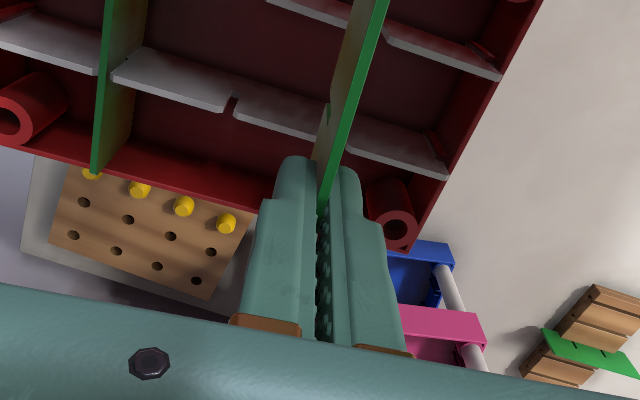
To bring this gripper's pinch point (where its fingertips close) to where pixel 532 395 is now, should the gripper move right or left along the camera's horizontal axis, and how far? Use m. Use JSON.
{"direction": "right", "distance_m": 0.032}

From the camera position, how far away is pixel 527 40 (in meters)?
0.464

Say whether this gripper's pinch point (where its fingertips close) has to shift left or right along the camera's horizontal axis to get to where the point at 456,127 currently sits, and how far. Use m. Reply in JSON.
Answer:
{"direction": "right", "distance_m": 0.066}

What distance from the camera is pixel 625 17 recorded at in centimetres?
45.4

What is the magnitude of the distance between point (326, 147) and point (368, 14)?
0.123 feet

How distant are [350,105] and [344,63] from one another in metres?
0.025

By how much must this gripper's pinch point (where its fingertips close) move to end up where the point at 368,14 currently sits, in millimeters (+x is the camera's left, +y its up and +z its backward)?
(-13, 39, 44)

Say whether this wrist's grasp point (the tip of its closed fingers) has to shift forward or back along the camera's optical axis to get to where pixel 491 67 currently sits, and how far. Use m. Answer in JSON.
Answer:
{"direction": "forward", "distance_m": 0.045}

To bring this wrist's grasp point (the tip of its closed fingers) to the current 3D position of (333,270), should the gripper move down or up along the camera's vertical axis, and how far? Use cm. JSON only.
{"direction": "down", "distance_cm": 1.9}

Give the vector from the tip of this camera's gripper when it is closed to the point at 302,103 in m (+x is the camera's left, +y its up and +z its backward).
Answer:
(0.007, 0.043, -0.077)

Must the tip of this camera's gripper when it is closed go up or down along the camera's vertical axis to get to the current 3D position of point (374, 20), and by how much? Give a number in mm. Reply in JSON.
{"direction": "up", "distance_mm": 36}

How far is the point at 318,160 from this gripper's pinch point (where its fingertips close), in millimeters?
11

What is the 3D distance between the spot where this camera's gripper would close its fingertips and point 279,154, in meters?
0.107

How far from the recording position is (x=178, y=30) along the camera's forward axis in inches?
8.77

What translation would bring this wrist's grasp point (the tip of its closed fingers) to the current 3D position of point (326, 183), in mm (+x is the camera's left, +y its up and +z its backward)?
(-3, 1, 27)

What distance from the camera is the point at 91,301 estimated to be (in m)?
0.062

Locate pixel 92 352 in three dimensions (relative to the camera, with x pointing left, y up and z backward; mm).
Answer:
(27, -18, -56)

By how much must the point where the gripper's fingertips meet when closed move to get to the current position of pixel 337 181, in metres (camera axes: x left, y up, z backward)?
(-0.007, 0.002, 0.014)

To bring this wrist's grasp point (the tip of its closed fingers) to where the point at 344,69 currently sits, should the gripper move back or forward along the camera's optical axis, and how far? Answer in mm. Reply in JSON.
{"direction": "back", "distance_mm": 22}

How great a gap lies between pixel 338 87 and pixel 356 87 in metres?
0.024
